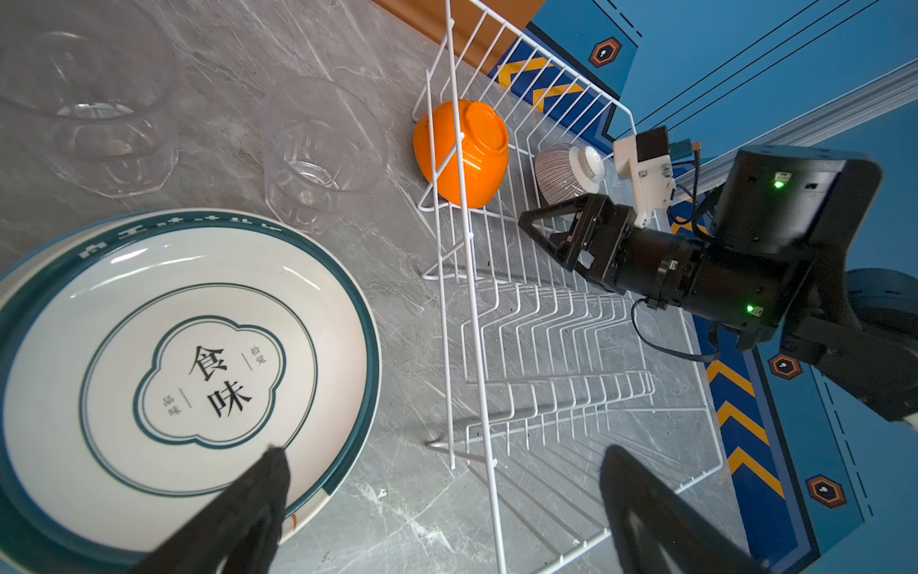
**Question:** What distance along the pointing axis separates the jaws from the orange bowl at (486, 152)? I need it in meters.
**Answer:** 0.299 m

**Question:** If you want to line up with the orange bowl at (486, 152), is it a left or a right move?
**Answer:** Right

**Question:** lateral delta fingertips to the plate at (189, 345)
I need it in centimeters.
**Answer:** 15.7 cm to the left

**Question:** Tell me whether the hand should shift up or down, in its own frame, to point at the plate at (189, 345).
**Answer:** Down

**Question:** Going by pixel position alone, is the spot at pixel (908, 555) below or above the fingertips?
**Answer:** Below

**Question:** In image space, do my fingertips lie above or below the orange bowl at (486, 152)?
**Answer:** Below

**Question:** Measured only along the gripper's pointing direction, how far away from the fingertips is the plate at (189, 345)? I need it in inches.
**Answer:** 4.0 in

